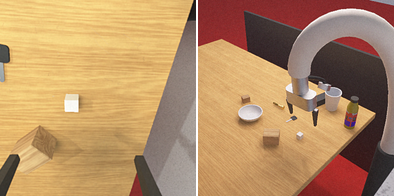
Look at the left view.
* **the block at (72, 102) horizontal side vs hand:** Left
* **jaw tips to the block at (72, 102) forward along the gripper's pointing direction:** 8cm
